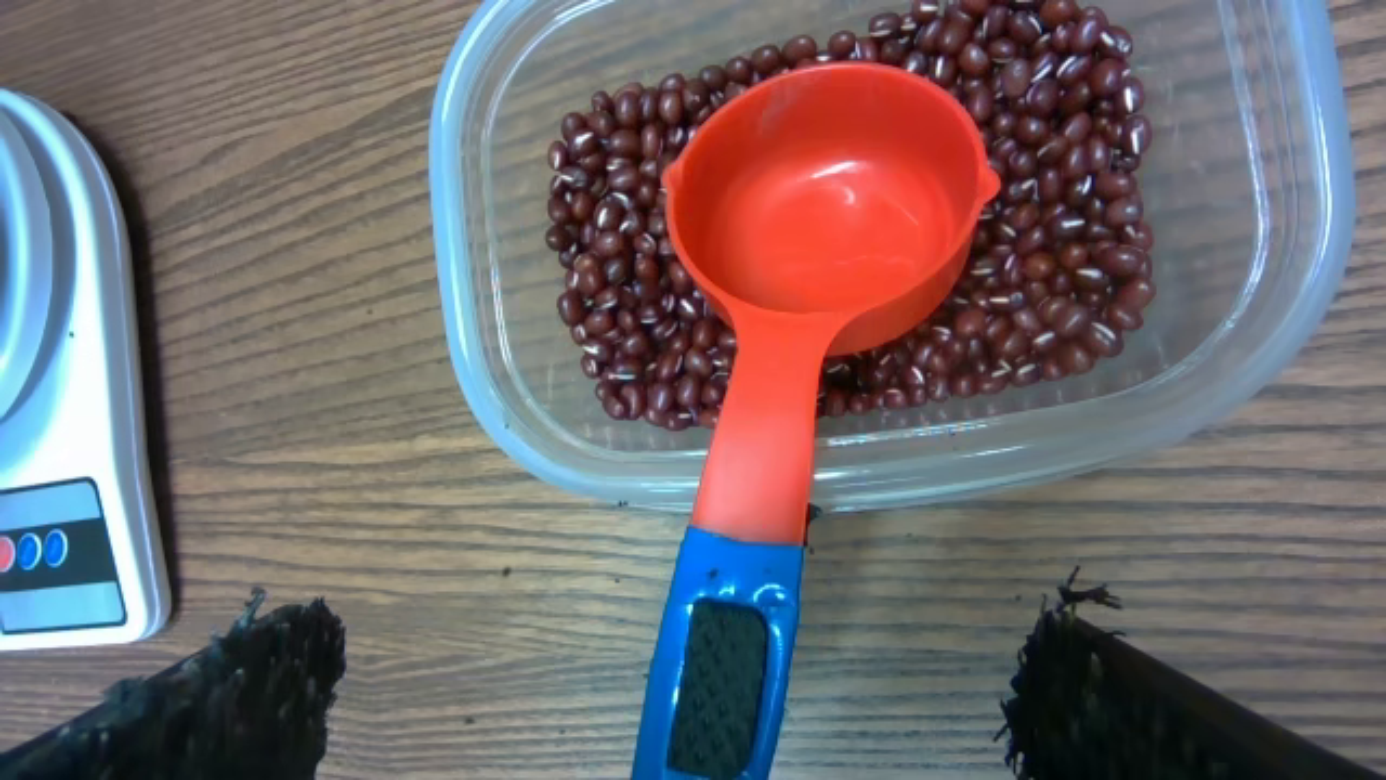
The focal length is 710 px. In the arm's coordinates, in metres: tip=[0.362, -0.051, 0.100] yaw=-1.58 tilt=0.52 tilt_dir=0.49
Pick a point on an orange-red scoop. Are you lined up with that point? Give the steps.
Orange-red scoop: pixel (834, 206)
Where the gripper would land: (721, 602)
Offset right in the picture ~ 0.014 m
Offset up in the picture ~ 0.080 m
Picture right, in the arm's axes = (cos(yaw), sin(yaw)) = (cos(-1.58), sin(-1.58)) = (-0.009, -1.000)
Picture up, in the arm's axes = (-sin(yaw), cos(yaw)) = (1.000, -0.009)
Move = offset right * picture right + offset up * picture up = 0.014 * (-0.009, -1.000) + 0.080 * (1.000, -0.009) = (0.080, -0.015) m
New position = tip + move = (0.362, -0.051) + (0.080, -0.015) = (0.442, -0.066) m
Distance to move = sqrt(0.080**2 + (-0.015)**2) = 0.081 m
Lined up (within 0.02 m)? 0.081 >= 0.02, so no
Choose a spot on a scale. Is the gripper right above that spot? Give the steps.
Scale: pixel (66, 521)
Where the gripper would land: (721, 602)
Offset right in the picture ~ -0.262 m
Offset up in the picture ~ -0.011 m (measured in the arm's xy plane; from this camera angle, the point appears above the landing spot)
Picture right, in the arm's axes = (cos(yaw), sin(yaw)) = (cos(-1.58), sin(-1.58)) = (-0.009, -1.000)
Picture up, in the arm's axes = (-sin(yaw), cos(yaw)) = (1.000, -0.009)
Move = offset right * picture right + offset up * picture up = -0.262 * (-0.009, -1.000) + (-0.011) * (1.000, -0.009) = (-0.009, 0.262) m
New position = tip + move = (0.362, -0.051) + (-0.009, 0.262) = (0.353, 0.211) m
Distance to move = sqrt((-0.009)**2 + 0.262**2) = 0.262 m
Lined up (within 0.02 m)? 0.262 >= 0.02, so no
